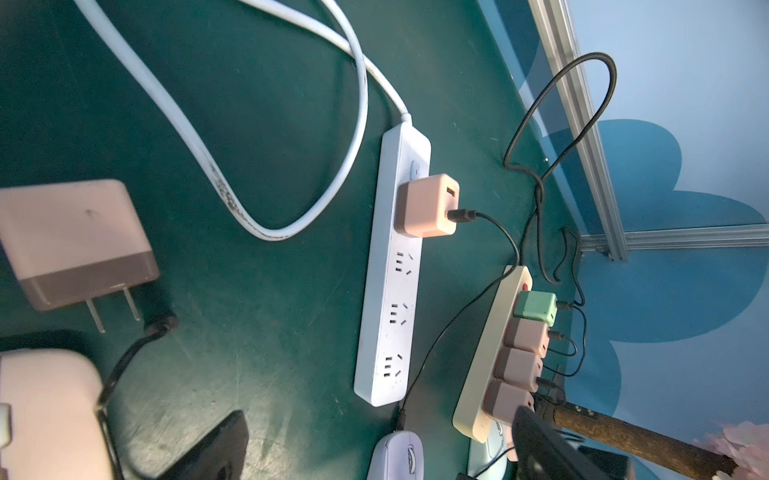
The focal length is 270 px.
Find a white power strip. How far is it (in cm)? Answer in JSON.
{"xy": [391, 311], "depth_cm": 22.8}
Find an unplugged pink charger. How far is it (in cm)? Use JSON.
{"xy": [75, 245], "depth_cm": 10.9}
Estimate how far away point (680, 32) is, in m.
0.339
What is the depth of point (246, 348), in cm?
17.6
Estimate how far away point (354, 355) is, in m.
0.234
